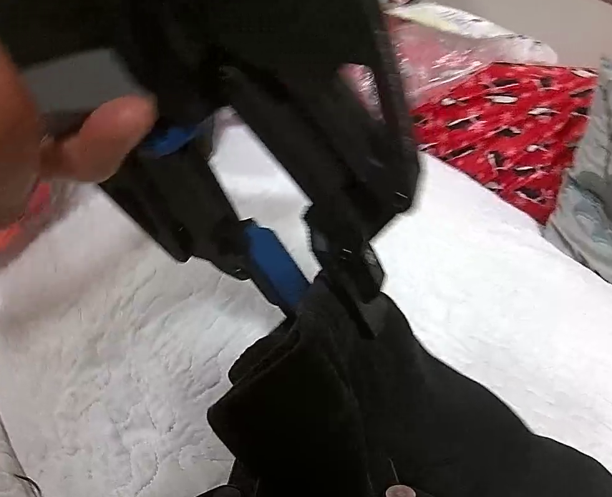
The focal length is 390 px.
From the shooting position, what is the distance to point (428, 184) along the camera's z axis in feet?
1.51

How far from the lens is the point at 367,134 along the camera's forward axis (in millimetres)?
91

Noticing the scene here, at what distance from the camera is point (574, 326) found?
27.4cm

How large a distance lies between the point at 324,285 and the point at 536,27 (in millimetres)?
811

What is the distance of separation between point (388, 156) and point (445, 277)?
224 mm

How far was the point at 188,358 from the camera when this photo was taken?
0.20 m

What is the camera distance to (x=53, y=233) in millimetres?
277

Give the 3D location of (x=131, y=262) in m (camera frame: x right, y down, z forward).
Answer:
(-0.123, 0.006, 0.252)

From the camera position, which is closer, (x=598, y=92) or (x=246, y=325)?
(x=246, y=325)

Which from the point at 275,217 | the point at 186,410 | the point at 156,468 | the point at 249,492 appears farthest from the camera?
the point at 275,217

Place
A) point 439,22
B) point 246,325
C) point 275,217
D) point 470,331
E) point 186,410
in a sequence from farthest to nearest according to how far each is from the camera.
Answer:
point 439,22 > point 275,217 > point 470,331 > point 246,325 > point 186,410

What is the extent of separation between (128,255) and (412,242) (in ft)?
0.76

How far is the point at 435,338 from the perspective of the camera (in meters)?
0.23

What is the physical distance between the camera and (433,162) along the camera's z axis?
560mm

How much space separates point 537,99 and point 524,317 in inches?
15.67

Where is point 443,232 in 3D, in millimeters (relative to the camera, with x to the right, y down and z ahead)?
(131, -18, 355)

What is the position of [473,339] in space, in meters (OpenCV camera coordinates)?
(0.114, 0.059, 0.239)

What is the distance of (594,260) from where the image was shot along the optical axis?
0.39 metres

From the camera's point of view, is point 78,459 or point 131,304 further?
point 131,304

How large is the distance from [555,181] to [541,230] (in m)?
0.10

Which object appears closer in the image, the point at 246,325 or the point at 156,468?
the point at 156,468

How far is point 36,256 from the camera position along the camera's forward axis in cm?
25.7

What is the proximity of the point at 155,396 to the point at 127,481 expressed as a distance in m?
0.05
